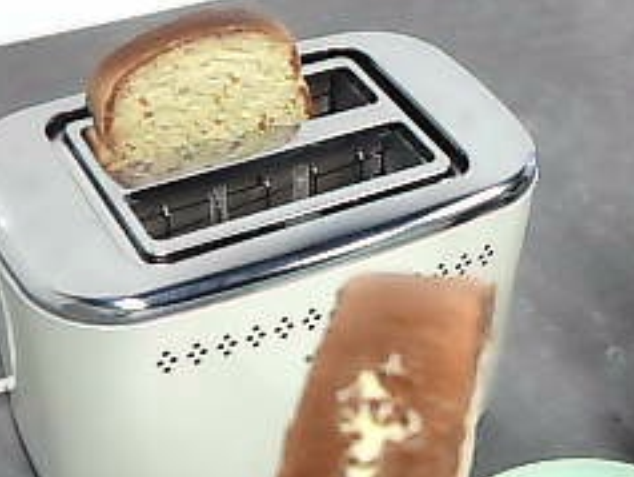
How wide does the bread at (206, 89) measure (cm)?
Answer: I'd estimate 6.3 cm.
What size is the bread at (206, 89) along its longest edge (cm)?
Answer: I'd put the bread at (206, 89) at 9.6 cm.
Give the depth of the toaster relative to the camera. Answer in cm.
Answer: Around 47.3 cm.
